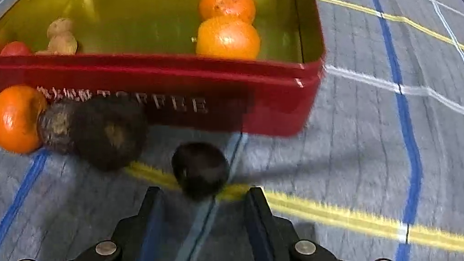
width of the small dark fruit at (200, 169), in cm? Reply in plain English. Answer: For the small dark fruit at (200, 169), the width is 2.4 cm.
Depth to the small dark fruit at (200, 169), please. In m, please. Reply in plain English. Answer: In camera coordinates, the small dark fruit at (200, 169) has a depth of 0.119 m.
